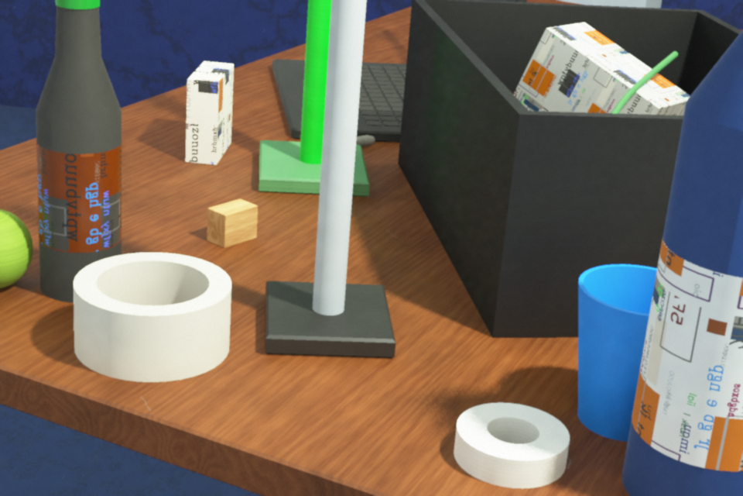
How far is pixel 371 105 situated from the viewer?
1.447m

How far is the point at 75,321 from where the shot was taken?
852 mm

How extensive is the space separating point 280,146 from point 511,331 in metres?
0.422

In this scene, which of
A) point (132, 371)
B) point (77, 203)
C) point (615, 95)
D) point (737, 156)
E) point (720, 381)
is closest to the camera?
point (737, 156)

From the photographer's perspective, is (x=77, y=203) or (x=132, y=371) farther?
(x=77, y=203)

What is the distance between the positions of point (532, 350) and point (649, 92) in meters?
0.313

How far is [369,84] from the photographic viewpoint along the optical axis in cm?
153.2

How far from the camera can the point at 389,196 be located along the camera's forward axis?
120.5 cm

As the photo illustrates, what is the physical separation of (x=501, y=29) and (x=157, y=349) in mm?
576

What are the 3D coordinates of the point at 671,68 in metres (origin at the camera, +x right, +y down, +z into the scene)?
(0.305, -0.182, 1.296)

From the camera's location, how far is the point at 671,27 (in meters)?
1.279

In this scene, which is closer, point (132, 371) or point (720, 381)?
point (720, 381)

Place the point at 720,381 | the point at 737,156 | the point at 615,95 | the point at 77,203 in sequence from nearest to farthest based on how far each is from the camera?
the point at 737,156 < the point at 720,381 < the point at 77,203 < the point at 615,95

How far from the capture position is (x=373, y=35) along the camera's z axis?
6.056 ft

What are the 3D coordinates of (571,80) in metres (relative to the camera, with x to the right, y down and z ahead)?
(0.180, -0.151, 1.144)

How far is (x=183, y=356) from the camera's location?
2.737 ft

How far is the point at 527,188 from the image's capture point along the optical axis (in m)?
0.893

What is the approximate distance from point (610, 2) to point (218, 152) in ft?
9.395

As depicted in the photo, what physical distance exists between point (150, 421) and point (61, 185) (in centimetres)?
20.5

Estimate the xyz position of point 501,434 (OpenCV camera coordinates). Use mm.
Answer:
(81, 116, 790)

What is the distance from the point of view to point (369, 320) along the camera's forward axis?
911 millimetres

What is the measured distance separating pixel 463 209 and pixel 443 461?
30.4 centimetres
